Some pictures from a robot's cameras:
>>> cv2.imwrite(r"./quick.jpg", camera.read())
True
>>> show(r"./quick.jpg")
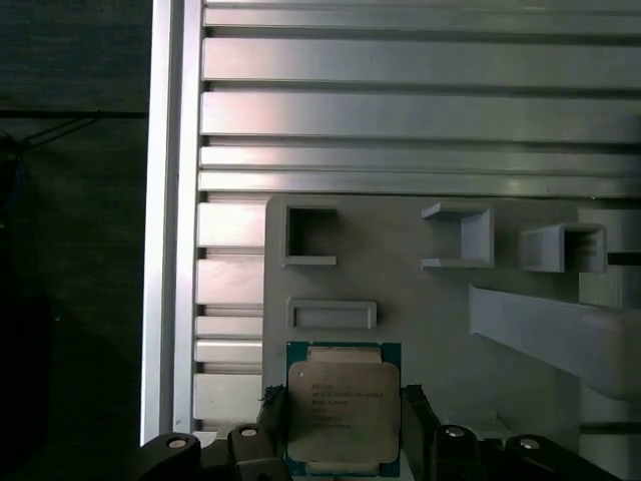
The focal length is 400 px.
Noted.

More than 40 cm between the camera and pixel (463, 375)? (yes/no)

no

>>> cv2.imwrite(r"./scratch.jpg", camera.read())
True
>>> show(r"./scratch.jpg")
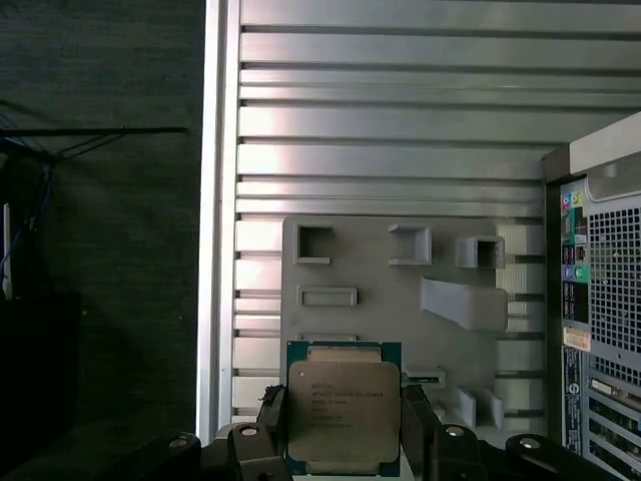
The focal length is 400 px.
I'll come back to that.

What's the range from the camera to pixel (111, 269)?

~123.3 cm

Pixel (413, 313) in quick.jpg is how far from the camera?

~27.1 cm

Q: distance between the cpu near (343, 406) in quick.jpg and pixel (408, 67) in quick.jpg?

~23.7 cm

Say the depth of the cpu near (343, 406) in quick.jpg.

~15.0 cm

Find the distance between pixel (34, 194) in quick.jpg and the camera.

~111.7 cm

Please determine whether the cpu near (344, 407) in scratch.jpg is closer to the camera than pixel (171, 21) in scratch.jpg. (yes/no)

yes

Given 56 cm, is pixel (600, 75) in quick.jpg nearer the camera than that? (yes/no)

yes

